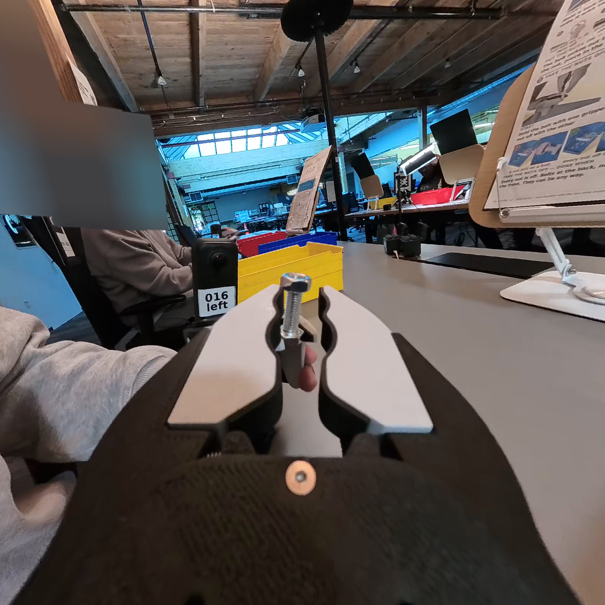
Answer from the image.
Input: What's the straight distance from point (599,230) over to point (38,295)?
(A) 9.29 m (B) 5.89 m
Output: (B) 5.89 m
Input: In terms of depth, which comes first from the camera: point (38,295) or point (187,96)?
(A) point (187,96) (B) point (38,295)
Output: (B) point (38,295)
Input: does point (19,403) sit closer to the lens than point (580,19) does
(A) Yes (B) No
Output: (A) Yes
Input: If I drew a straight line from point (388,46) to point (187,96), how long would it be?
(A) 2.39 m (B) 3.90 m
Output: (B) 3.90 m
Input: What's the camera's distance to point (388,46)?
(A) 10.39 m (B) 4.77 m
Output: (B) 4.77 m
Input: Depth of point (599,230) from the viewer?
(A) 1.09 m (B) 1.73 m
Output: (B) 1.73 m
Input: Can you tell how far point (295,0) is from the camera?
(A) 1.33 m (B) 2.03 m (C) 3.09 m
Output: (A) 1.33 m
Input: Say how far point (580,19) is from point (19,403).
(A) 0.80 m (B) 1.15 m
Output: (A) 0.80 m
